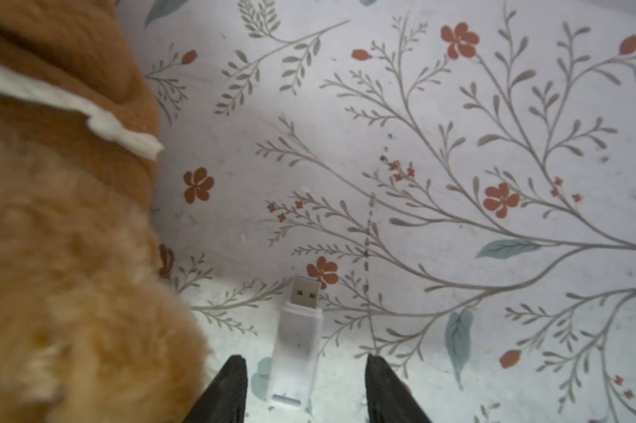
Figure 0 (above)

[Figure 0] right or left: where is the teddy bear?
left

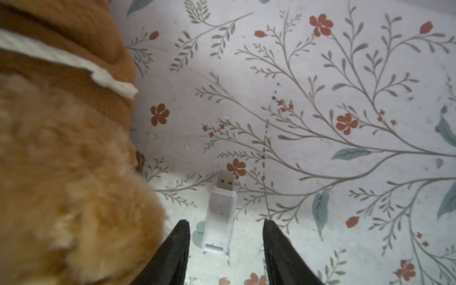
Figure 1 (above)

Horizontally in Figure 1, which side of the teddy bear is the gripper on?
right

